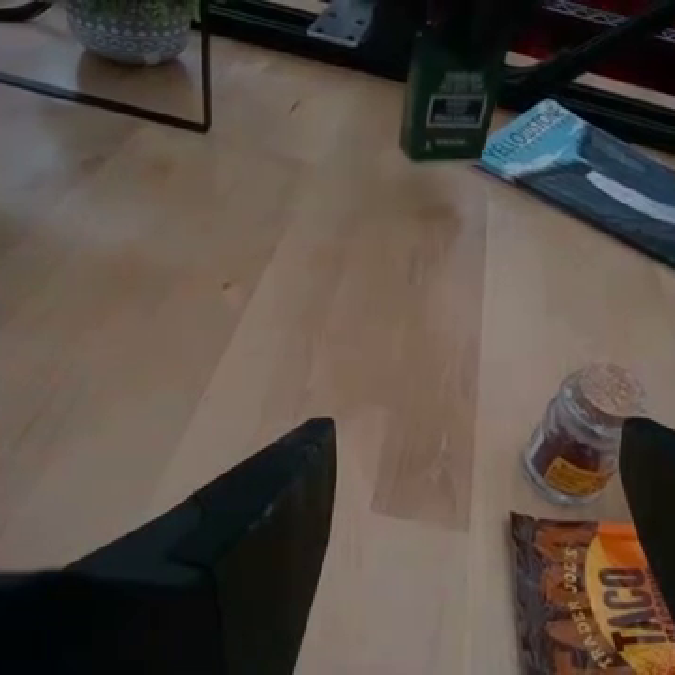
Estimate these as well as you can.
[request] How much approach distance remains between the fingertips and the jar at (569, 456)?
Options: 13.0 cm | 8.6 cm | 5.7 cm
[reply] 13.0 cm
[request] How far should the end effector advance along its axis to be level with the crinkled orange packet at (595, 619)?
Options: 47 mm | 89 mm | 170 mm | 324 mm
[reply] 89 mm
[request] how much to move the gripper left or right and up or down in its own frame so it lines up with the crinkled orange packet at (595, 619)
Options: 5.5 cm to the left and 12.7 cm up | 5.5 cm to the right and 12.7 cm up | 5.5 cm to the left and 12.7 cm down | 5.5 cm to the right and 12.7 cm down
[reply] 5.5 cm to the right and 12.7 cm down
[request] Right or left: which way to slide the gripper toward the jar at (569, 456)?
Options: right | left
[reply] right
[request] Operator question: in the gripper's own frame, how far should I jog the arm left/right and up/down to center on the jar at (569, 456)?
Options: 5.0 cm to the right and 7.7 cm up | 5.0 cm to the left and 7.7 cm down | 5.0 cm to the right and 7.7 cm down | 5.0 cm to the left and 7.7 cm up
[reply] 5.0 cm to the right and 7.7 cm down
